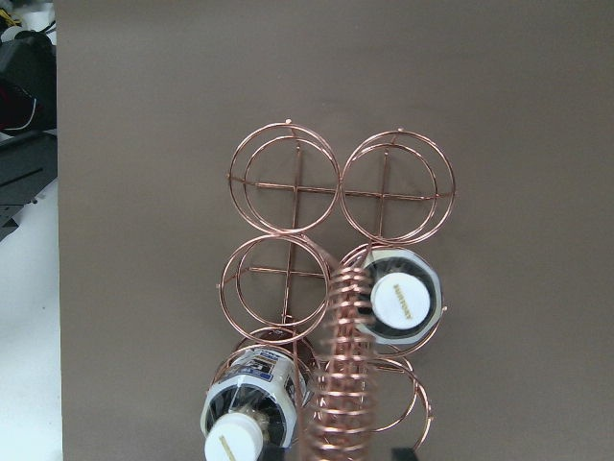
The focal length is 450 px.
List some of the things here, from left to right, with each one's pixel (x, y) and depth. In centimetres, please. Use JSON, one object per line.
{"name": "bottle with white cap", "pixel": [251, 405], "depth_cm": 30.3}
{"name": "copper wire rack", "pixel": [341, 361], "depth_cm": 28.5}
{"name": "bottle with white cap", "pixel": [406, 296], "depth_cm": 24.3}

